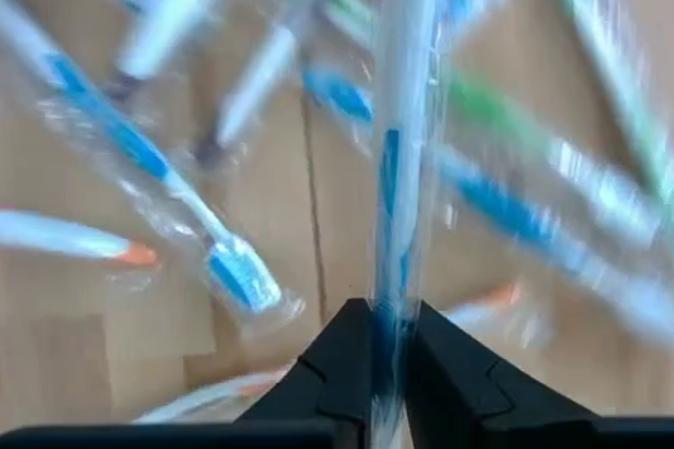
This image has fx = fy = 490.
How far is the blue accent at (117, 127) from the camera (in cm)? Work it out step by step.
Real span ≈ 5.9 cm
Edge pixels: (53, 63), (165, 176)
Span in pixels = √((165 - 53)² + (176 - 63)²) = 159 px
Distance = focal length · real span / span in pixels = 490 · 5.9 / 159 = 18.2 cm
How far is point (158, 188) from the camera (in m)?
0.19
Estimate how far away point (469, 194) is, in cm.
19.2
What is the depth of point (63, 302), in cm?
19.3
